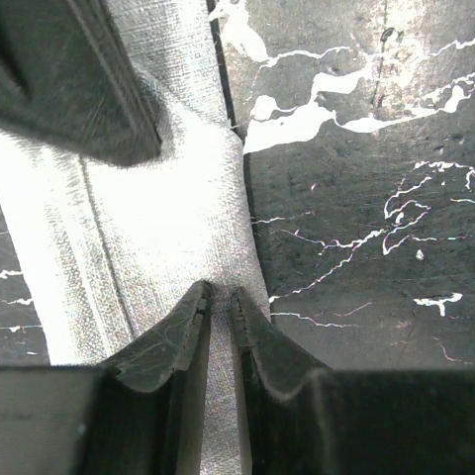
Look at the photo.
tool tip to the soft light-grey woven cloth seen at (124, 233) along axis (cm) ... 2
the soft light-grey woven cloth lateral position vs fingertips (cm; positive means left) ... 3
